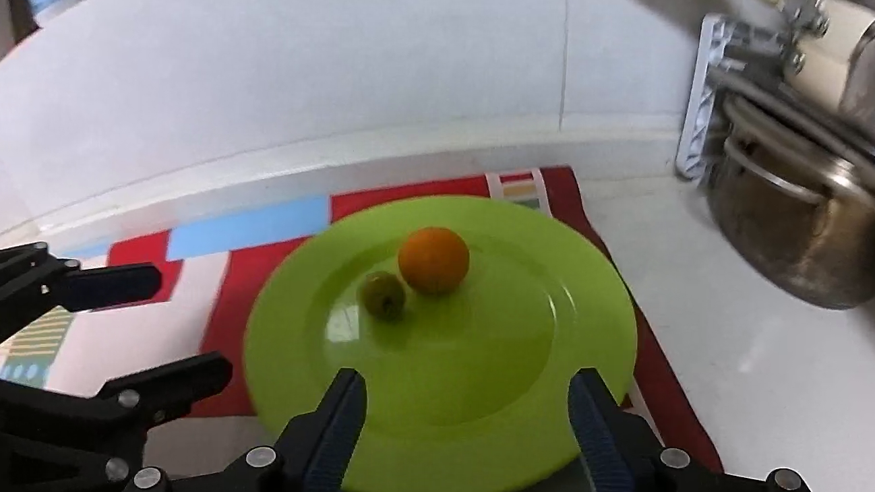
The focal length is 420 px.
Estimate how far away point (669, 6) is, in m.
0.279
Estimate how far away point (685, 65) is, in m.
0.318
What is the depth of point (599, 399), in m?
0.098
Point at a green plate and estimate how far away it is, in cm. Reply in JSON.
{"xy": [470, 376], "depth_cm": 21.1}
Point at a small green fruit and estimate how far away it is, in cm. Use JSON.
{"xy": [380, 290], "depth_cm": 23.5}
